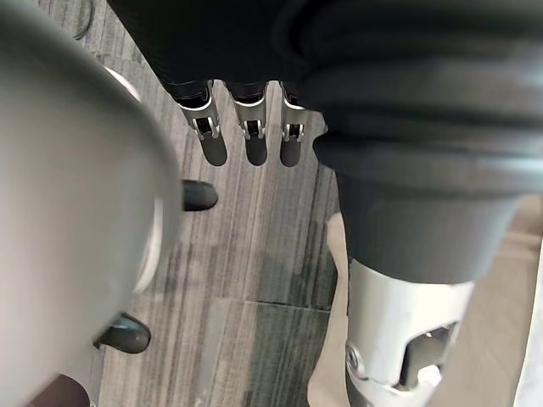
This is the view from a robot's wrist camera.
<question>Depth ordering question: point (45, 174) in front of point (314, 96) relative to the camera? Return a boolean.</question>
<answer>false</answer>
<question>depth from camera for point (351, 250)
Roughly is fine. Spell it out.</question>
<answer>seven centimetres</answer>
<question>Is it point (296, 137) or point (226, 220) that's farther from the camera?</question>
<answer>point (226, 220)</answer>
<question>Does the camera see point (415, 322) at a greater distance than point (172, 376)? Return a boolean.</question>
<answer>false</answer>
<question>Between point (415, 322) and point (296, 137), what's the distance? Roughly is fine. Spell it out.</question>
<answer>thirteen centimetres</answer>
